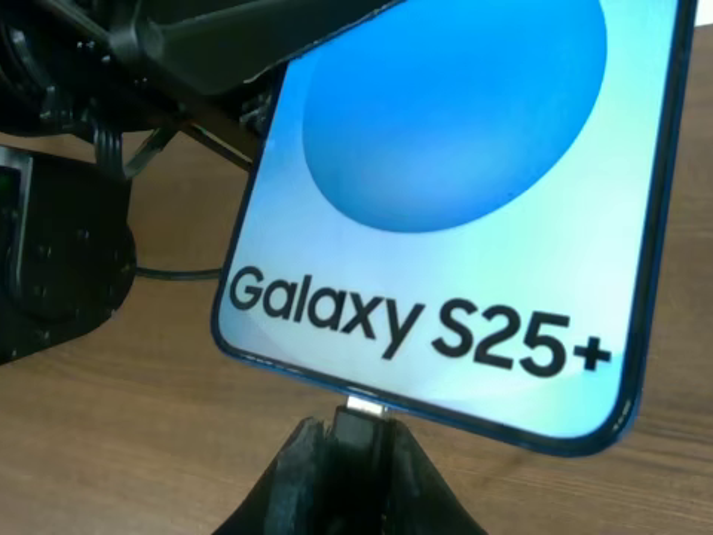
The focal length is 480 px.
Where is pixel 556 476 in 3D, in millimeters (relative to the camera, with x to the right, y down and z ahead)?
(127, 133, 305)

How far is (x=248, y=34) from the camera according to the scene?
0.10 m

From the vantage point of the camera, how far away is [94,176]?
17.3cm

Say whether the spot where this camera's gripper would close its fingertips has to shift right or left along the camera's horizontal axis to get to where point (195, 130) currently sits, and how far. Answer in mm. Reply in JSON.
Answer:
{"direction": "left", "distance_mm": 45}

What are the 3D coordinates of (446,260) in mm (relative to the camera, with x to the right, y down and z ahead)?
(14, -1, 75)

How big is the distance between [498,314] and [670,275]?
0.35 metres

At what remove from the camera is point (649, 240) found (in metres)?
0.06

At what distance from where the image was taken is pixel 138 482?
16.14 inches

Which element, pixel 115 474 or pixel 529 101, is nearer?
pixel 529 101

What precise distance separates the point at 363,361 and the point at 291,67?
67 mm

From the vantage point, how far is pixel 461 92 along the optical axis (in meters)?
0.08

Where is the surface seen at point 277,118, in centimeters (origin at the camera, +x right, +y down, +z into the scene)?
(-1.7, -3.2, 10.4)

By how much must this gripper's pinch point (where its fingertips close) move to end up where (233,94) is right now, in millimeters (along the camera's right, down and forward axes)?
(-30, -77, 22)

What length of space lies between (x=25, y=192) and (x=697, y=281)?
0.40 meters

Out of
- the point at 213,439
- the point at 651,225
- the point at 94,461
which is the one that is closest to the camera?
the point at 651,225

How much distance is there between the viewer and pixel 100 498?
414mm

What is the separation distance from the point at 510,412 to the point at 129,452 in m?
0.45

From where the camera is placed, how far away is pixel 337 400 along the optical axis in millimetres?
387

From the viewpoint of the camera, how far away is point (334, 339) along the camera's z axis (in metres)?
0.08

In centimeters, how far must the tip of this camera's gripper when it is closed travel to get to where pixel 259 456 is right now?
32.1

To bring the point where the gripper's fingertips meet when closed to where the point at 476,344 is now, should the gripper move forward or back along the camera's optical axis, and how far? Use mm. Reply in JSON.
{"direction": "back", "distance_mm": 26}

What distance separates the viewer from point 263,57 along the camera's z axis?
10.2 cm

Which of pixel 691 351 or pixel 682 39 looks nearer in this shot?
pixel 682 39

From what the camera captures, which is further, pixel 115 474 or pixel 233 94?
pixel 115 474

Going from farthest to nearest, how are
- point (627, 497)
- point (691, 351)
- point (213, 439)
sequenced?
point (213, 439) > point (691, 351) > point (627, 497)

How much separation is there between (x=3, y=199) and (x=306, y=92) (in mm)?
120

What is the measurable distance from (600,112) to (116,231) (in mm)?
173
